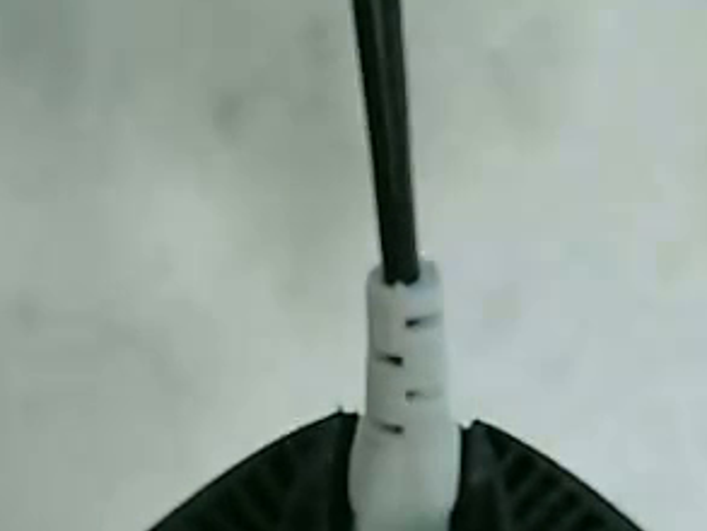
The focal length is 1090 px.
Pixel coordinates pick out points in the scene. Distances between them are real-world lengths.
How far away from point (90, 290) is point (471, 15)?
0.066 metres

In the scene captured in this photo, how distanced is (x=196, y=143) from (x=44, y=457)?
5.2 cm

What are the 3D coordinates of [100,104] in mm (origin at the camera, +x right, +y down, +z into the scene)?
(-34, -22, 153)

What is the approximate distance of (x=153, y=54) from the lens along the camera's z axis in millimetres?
151

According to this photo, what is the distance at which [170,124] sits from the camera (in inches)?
6.04

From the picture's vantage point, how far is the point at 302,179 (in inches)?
6.08

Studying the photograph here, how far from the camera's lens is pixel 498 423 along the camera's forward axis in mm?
162

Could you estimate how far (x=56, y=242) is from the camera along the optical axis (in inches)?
6.21

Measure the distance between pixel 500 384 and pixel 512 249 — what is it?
0.068 ft

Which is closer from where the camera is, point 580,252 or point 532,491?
point 532,491

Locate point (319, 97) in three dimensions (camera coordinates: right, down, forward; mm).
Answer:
(-4, -23, 152)

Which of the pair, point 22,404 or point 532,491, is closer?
point 532,491

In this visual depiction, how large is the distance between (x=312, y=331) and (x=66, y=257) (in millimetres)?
36

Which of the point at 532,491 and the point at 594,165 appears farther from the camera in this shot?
the point at 594,165

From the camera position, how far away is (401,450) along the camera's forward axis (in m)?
0.121

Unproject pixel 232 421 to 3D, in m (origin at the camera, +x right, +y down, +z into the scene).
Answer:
(-0.018, 0.023, 0.163)

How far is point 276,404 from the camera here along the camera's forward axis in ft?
0.533

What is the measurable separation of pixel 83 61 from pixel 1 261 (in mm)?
30

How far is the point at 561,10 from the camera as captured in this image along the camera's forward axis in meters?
0.148

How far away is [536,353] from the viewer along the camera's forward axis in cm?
15.9
